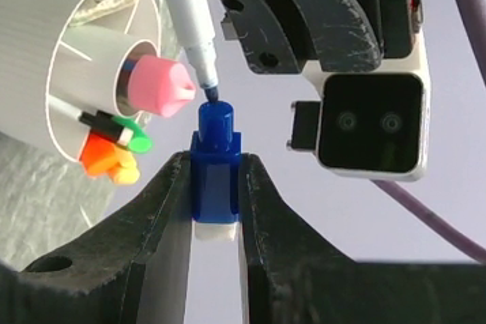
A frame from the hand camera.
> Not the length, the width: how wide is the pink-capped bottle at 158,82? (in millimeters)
Somewhere near 50 millimeters.
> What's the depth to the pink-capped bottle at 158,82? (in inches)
15.2 inches, roughly.
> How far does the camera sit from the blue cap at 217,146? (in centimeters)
Its depth is about 13.5 centimeters.
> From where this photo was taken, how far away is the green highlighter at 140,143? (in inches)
Looks like 16.9 inches.
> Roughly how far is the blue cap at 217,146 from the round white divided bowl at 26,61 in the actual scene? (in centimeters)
Estimated: 26.0 centimeters.
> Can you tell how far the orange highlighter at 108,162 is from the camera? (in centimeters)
Depth: 40.6 centimeters.
